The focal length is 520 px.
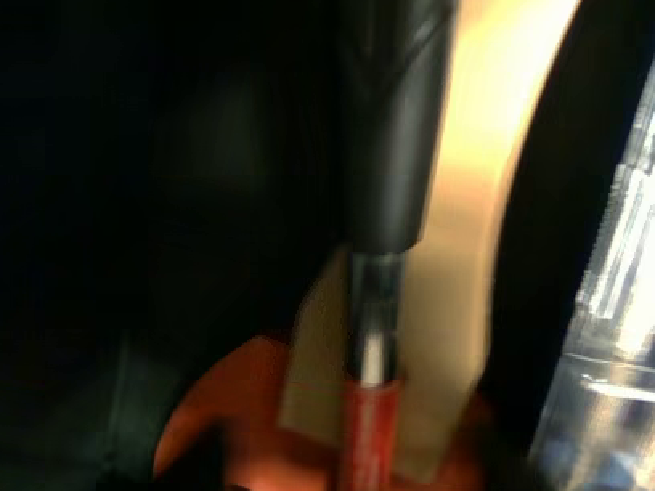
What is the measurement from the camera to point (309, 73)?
0.10 metres

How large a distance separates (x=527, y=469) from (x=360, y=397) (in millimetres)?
28

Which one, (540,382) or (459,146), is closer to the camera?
(459,146)

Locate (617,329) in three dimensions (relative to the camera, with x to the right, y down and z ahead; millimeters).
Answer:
(51, 15, 89)

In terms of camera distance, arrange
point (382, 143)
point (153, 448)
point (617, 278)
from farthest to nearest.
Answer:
point (153, 448) > point (617, 278) > point (382, 143)

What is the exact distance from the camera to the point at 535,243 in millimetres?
93

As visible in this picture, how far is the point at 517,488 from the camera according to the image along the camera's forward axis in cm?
6.6

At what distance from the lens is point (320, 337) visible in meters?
0.09

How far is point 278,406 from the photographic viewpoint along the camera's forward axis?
0.336ft

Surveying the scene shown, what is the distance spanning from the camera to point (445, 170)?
0.239ft

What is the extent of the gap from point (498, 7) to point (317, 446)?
81 mm

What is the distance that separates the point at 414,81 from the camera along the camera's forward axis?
6.2 centimetres

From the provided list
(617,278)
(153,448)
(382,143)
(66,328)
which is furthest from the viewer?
(153,448)

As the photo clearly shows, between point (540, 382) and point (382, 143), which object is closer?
point (382, 143)

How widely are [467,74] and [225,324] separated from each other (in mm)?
81

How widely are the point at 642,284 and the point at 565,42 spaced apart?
0.04 metres

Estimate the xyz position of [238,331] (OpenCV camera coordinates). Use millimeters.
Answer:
(-20, 20, 122)

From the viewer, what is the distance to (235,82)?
0.10 meters

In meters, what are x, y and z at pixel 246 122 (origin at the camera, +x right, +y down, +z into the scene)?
(-0.016, -0.025, 0.107)

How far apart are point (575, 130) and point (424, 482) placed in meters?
0.07

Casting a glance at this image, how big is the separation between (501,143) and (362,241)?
2.3cm

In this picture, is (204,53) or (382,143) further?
(204,53)

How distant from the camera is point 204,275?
120 mm
